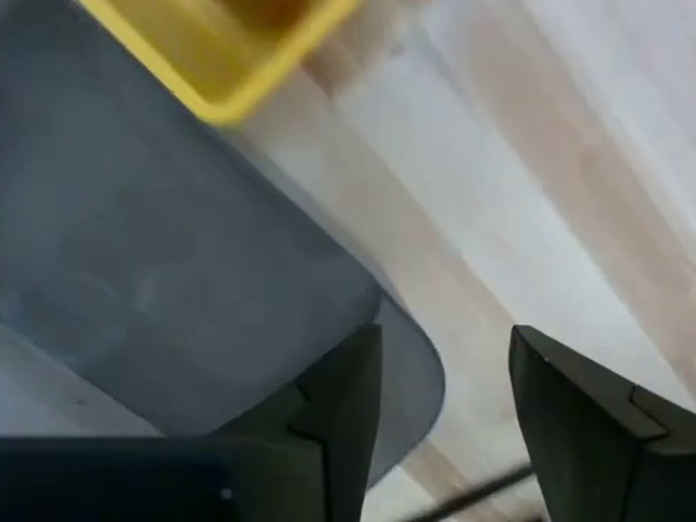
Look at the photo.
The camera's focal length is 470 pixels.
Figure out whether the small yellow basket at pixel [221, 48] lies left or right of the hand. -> left
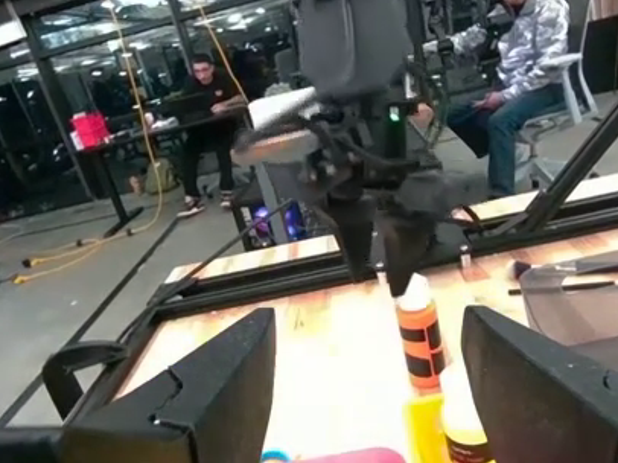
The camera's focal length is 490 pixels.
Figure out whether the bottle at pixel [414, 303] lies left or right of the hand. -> right
